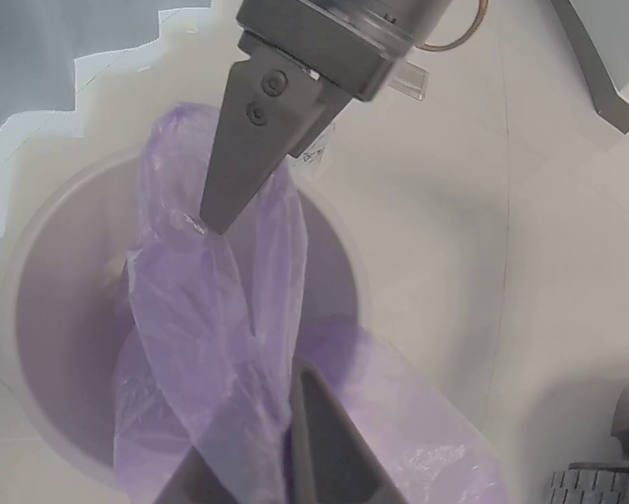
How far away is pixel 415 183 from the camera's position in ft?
1.95

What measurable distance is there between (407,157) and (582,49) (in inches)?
41.74

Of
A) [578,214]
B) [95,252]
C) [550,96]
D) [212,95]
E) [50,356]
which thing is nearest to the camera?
[50,356]

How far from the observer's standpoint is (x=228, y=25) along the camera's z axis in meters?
0.65

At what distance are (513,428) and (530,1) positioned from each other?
1.56 metres

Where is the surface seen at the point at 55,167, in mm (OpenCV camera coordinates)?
(-385, -113, 436)

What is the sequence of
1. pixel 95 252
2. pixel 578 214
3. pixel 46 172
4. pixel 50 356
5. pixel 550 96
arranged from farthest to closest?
pixel 550 96
pixel 578 214
pixel 46 172
pixel 95 252
pixel 50 356

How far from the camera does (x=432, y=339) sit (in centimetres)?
49.3

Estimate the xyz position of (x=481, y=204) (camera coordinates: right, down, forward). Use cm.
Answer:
(30.2, -7.6, 61.4)

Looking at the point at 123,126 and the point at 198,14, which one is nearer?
the point at 123,126

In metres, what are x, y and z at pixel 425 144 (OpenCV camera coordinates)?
(0.211, -0.194, 0.638)

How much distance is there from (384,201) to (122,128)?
17.22 inches

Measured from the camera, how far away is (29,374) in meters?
0.16

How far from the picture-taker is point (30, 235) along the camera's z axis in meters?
0.18

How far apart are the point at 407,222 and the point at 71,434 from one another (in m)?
0.51

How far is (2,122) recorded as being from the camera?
1.263ft

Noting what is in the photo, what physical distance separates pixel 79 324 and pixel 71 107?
0.38 meters

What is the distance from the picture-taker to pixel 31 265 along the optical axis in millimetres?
184

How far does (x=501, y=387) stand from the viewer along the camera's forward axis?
49.0cm

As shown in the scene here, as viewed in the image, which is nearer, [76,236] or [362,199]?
[76,236]

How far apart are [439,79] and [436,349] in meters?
0.58

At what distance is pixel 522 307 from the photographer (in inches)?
21.70
